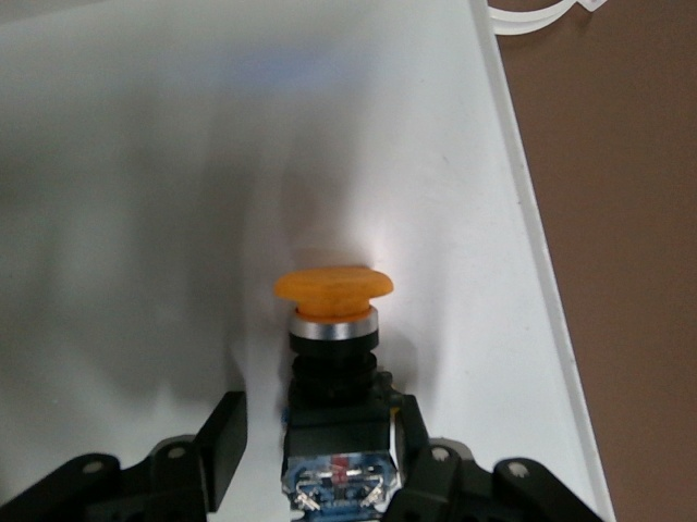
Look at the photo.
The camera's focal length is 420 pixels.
The distance between the lens and the button located at column 332, row 286 is 0.134 m.
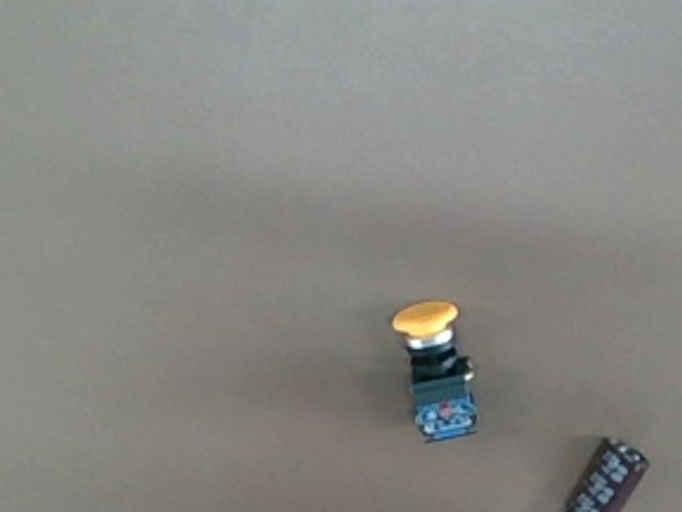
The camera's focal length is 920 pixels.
The distance between the lens and the button located at column 440, row 376 is 0.538 m.
